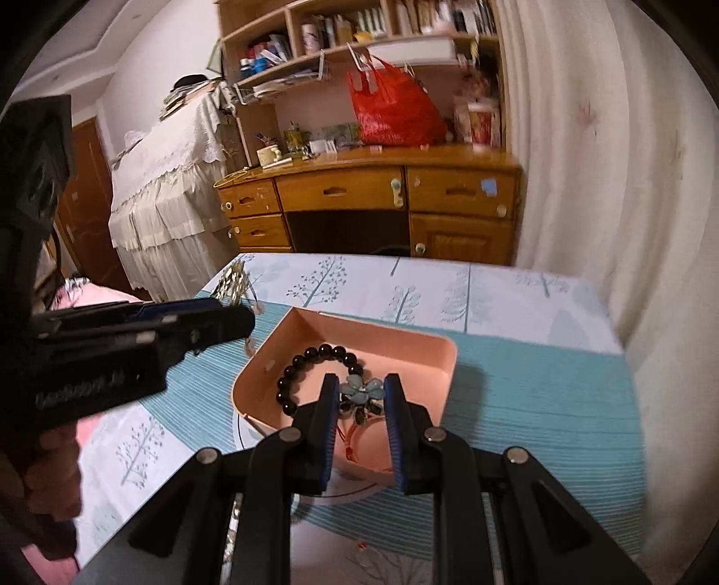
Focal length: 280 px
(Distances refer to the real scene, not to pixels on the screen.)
1. Please estimate how far the spot at pixel (503, 100) lies from the spot at pixel (312, 130).
About 94.7 centimetres, straight-line.
2. Work out how far the spot at pixel (312, 130) is from the camera's viewpoint.
The spot at pixel (312, 130) sits about 120.5 centimetres away.
3. How far does the camera sit from the spot at pixel (463, 520)?
Roughly 4.4 centimetres from the viewpoint.
4. Calculate the distance from the spot at pixel (522, 376) to the spot at pixel (463, 520).
Roughly 23.2 centimetres in a straight line.
5. Which is nearest the camera out of the spot at pixel (503, 100) and the spot at pixel (417, 290)?
The spot at pixel (417, 290) is closer to the camera.
6. How far do you reckon the spot at pixel (346, 248) is from the spot at pixel (417, 290)?
Straight line: 102.2 centimetres.
